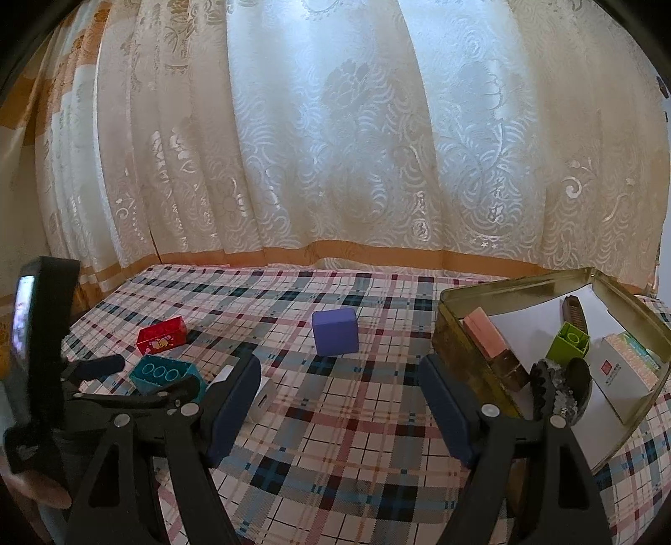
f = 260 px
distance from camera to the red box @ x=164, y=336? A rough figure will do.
24 centimetres
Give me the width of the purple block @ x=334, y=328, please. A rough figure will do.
4 centimetres
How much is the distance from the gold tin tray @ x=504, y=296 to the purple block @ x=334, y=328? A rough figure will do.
18 centimetres
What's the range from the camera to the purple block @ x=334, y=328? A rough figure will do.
22 centimetres
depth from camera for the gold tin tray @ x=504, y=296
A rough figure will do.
23 centimetres
